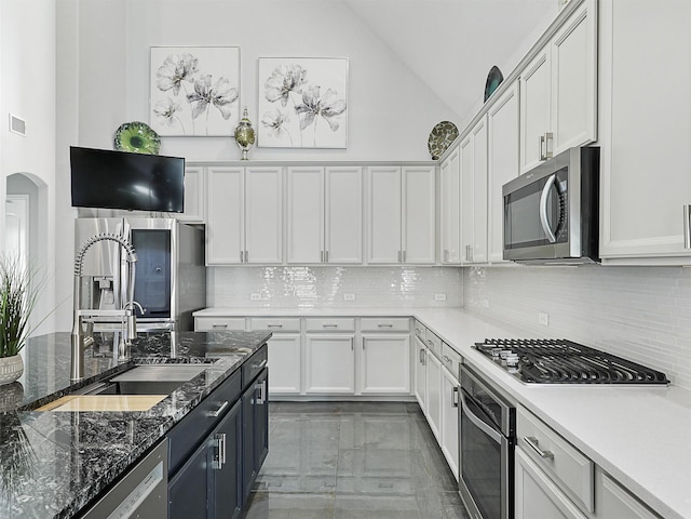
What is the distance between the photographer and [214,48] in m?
5.16

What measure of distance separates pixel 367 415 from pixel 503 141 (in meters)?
2.68

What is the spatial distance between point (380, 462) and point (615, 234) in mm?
2358

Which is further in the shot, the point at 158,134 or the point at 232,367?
the point at 158,134

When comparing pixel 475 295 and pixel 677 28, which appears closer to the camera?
pixel 677 28

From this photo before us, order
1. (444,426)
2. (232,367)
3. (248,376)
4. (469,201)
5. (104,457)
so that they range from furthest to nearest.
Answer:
(469,201), (444,426), (248,376), (232,367), (104,457)

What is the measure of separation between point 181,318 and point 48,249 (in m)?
1.48

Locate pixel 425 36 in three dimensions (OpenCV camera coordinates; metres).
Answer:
(0.72, -1.99, 4.27)

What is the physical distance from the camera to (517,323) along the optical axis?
3480 mm

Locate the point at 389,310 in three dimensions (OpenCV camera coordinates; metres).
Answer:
(0.44, 0.52, 4.82)

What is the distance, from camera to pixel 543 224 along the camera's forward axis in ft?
6.27

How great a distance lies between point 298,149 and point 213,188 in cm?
102

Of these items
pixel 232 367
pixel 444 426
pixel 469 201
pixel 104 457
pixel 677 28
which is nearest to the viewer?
pixel 104 457

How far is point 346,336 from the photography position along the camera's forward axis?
15.1ft

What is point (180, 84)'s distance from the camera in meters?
5.14

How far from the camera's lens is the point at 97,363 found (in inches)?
79.7

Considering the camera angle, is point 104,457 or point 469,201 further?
point 469,201

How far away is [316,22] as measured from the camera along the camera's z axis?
5.16 meters

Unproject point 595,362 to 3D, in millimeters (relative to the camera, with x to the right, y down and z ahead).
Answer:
(1065, 439, 2035)

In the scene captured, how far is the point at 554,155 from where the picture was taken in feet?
6.84

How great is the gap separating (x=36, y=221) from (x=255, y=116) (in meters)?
2.39

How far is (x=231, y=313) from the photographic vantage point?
4.58 metres

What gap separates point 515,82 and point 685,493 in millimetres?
2216
